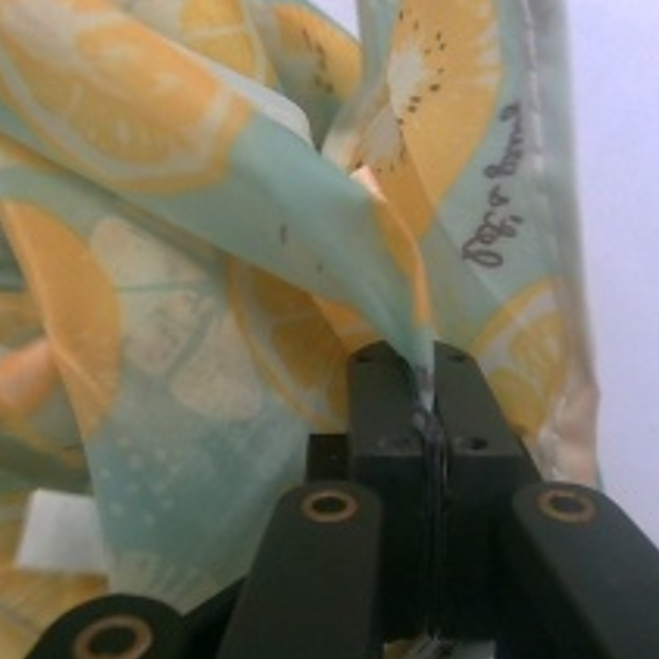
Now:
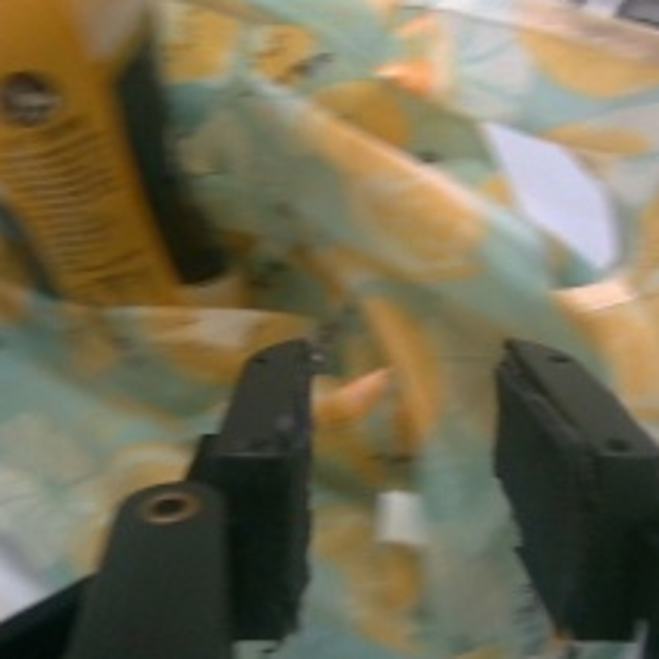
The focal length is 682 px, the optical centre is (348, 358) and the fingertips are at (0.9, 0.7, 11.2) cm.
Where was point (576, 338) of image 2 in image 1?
[286, 249]
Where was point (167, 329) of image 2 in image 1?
out of view
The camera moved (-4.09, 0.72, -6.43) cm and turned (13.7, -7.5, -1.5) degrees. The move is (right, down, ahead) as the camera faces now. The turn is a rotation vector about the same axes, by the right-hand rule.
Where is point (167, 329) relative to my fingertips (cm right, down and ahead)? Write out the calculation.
In image 1: out of view, so can't triangulate
Depth: about 17.3 cm
Right of the camera = (x - centre x) * depth / focal length = (167 - 348) * 17.3 / 682 = -4.6 cm
Down from the camera = (y - centre y) * depth / focal length = (329 - 358) * 17.3 / 682 = -0.7 cm
Offset = (right, down, depth) - fingertips = (-4.6, -0.7, 17.3) - (0.9, 0.7, 11.2) = (-5.5, -1.4, 6.1) cm
If I closed now, would that point be between the fingertips? no
